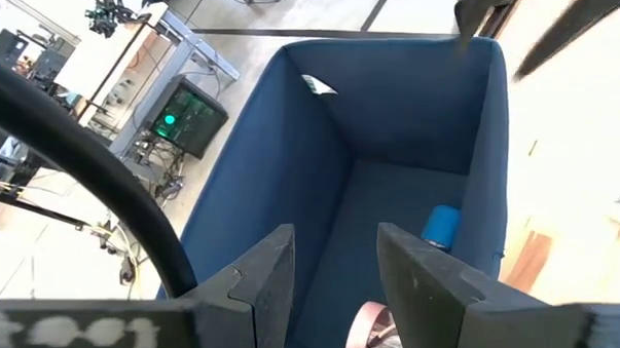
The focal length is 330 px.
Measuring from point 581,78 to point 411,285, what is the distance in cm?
56.8

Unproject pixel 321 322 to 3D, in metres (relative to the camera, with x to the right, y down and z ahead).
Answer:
(0.017, 0.232, 0.512)

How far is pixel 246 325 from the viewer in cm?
5.0

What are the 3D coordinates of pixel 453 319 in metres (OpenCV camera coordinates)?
(0.027, 0.027, 0.061)

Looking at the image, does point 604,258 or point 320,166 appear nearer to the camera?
point 604,258

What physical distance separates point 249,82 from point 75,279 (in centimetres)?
231.2

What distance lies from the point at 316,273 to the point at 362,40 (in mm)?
363

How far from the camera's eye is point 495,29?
0.595 m

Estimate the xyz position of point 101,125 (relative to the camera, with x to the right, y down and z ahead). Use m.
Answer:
(-1.948, -0.451, 3.076)

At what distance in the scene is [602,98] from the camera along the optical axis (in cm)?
45.1

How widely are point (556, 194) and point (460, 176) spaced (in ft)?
0.403

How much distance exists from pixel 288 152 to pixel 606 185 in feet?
1.309

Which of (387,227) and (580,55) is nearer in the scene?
(387,227)

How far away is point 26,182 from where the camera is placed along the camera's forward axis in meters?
2.388

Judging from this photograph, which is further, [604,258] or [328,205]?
[328,205]

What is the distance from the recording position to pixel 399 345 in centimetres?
38.4

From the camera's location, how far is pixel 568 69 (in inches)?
19.52

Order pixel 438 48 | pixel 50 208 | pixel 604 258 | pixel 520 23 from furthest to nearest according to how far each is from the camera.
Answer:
pixel 50 208
pixel 520 23
pixel 604 258
pixel 438 48

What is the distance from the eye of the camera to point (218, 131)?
2.878m

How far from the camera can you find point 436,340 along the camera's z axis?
67 millimetres

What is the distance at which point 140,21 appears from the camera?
2624 millimetres

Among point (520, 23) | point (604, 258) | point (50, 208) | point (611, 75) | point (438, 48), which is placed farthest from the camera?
point (50, 208)

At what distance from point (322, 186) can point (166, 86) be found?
265.4 centimetres
